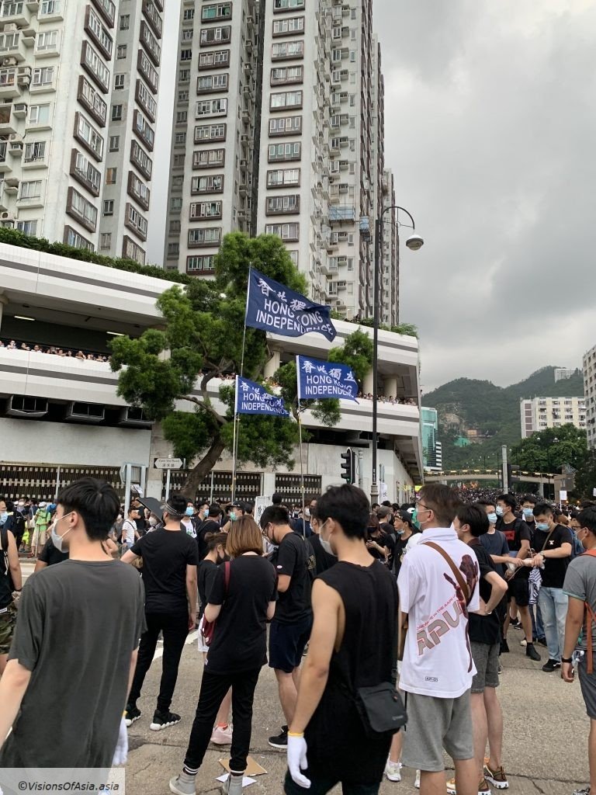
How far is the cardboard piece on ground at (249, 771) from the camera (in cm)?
435.5
